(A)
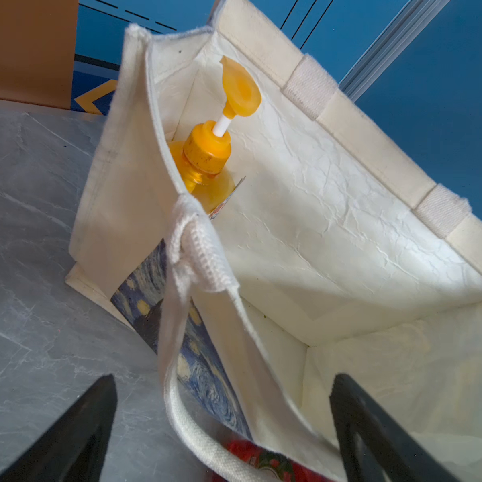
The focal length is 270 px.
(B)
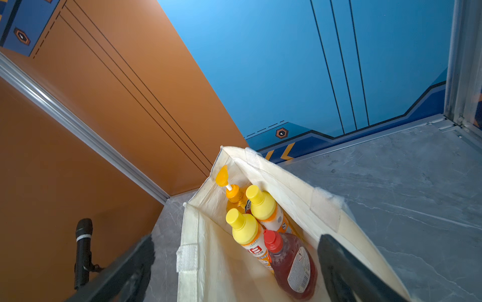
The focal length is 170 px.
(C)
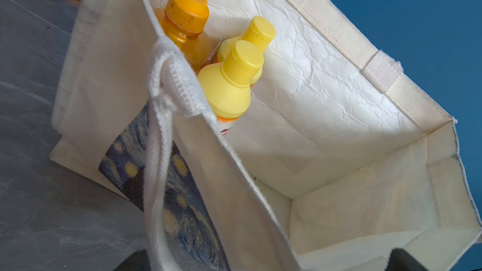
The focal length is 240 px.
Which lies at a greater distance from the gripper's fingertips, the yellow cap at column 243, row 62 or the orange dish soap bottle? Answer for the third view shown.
orange dish soap bottle

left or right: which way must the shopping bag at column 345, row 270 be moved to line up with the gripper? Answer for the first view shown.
left

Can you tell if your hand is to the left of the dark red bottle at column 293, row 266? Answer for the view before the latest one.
Yes.

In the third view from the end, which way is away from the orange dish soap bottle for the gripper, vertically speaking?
down

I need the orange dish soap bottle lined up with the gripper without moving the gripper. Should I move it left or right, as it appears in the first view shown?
right

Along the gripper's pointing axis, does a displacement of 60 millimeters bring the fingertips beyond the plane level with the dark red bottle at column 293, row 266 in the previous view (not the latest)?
No.

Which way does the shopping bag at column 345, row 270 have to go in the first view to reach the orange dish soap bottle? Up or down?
up

